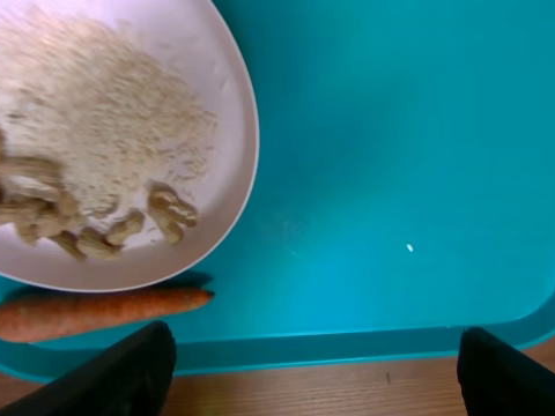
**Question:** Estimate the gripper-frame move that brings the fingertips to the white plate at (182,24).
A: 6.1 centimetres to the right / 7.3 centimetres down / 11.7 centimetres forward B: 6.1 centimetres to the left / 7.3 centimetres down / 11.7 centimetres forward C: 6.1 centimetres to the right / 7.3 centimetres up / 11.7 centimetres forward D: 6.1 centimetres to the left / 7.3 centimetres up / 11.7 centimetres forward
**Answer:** D

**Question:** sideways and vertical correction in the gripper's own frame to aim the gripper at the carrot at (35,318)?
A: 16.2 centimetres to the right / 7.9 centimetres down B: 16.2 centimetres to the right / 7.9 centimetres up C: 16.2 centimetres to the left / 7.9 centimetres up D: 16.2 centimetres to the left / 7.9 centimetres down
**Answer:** D

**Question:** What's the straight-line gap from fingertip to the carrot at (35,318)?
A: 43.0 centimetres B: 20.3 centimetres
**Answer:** B

